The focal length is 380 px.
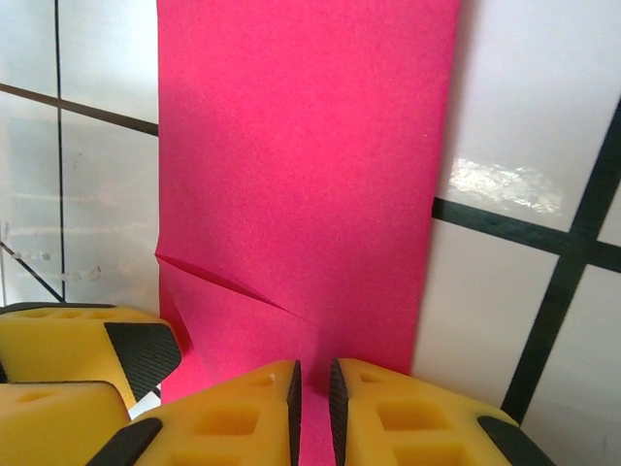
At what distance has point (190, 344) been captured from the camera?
132 mm

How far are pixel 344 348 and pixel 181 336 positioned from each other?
0.069 m

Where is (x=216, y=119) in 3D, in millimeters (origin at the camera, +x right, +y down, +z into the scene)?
(-26, -32, 106)

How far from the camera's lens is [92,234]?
0.167 metres

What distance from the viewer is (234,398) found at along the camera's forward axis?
0.070 metres

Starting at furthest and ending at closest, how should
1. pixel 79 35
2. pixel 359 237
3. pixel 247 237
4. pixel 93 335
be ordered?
pixel 79 35 > pixel 93 335 > pixel 247 237 > pixel 359 237

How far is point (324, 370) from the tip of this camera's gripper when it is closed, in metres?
0.003

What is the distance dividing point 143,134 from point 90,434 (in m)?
0.094

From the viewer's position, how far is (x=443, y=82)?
2.71 inches

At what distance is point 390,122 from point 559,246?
37mm

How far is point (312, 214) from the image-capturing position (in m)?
0.089

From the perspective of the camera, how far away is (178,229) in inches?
4.95

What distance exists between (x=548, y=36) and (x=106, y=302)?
17.9 centimetres

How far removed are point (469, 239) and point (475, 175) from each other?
12 millimetres

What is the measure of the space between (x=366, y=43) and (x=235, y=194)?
51 millimetres

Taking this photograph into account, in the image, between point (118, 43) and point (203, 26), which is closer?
point (203, 26)

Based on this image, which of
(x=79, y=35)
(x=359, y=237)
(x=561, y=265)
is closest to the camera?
(x=561, y=265)

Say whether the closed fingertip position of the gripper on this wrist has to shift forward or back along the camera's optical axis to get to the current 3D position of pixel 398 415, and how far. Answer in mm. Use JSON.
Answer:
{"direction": "back", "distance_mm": 22}

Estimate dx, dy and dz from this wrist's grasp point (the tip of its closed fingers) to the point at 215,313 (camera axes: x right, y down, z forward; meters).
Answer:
(-0.031, -0.011, 0.025)

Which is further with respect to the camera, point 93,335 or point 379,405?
point 93,335

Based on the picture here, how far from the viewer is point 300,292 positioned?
0.096 meters

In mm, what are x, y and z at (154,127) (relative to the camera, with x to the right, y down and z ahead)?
(-52, -37, 128)

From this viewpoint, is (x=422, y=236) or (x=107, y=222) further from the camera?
(x=107, y=222)

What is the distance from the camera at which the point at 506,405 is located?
0.071 meters

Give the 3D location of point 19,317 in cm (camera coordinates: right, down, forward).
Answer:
(-9.8, 2.7, 12.8)

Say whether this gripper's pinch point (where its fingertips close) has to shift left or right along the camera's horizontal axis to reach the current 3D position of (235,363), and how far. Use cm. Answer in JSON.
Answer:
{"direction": "left", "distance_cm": 2.5}

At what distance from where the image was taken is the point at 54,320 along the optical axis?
12.6 centimetres
